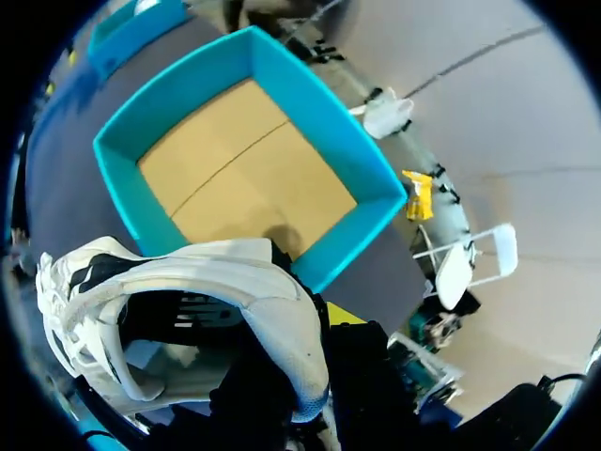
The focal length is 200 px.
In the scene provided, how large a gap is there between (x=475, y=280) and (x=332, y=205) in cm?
210.8

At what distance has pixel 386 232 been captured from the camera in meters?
0.41

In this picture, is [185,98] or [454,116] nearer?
[185,98]

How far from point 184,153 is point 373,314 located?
0.51 m

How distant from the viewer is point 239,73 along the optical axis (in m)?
0.27

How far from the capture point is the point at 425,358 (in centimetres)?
92.0

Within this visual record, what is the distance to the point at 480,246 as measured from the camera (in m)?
1.50

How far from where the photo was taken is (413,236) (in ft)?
4.57

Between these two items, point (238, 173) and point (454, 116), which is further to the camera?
point (454, 116)

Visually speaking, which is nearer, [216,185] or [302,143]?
[216,185]

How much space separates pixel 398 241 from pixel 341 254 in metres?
0.24

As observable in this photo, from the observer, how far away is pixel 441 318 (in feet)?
3.89

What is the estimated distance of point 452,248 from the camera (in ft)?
3.21

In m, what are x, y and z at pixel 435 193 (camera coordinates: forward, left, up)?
(1.478, -1.063, 0.333)

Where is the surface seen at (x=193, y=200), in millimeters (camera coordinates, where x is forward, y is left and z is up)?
(295, 207, 53)

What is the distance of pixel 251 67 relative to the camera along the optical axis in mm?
269

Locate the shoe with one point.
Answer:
(188, 310)

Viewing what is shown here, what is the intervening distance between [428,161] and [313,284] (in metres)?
1.69
